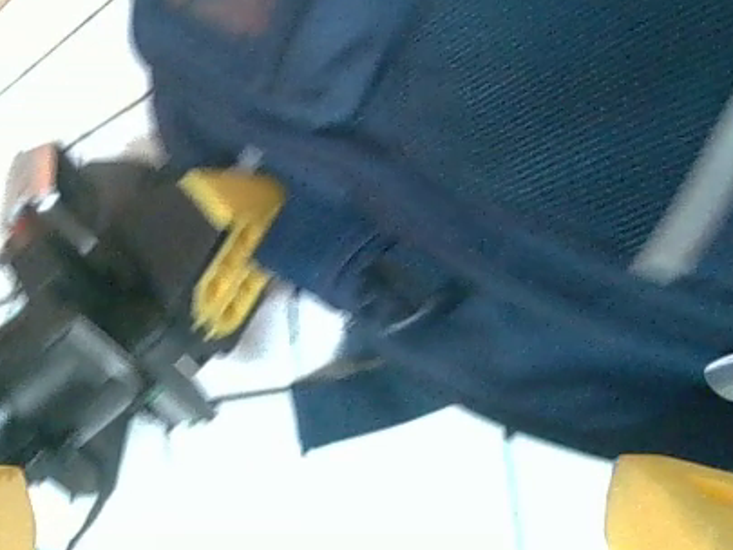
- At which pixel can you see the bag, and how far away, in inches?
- <572, 67>, 7.6 inches
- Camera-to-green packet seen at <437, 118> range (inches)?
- I'd need a view that shows the green packet, and this one doesn't.
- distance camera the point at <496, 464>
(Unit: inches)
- 10.2 inches.
